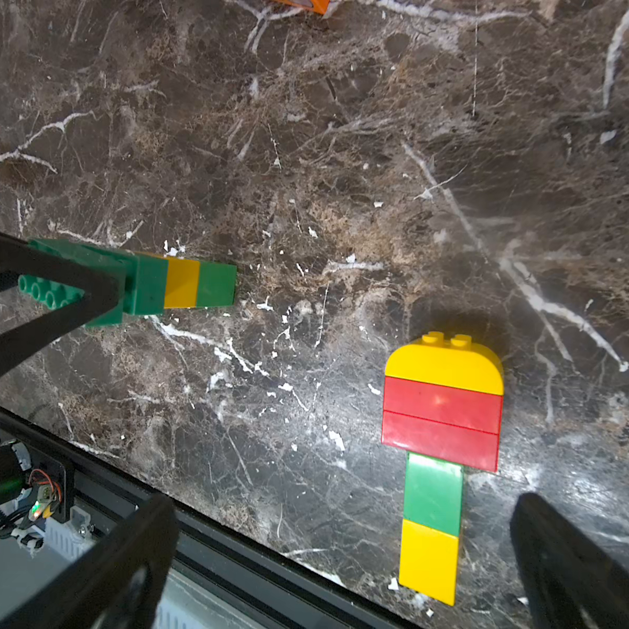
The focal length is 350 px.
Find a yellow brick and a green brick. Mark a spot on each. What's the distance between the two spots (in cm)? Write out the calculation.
Yellow brick: pixel (427, 573), depth ≈ 20.1 cm
Green brick: pixel (434, 479), depth ≈ 19.7 cm
Difference in the image plane ≈ 5.2 cm
Depth difference = 20.1 − 19.7 = 0.4 cm
Total distance = √(difference in the image plane² + depth difference²) = √(5.2² + 0.4²) = 5.2 cm
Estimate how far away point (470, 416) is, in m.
0.186
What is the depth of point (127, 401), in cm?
36.1
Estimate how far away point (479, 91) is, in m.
0.206
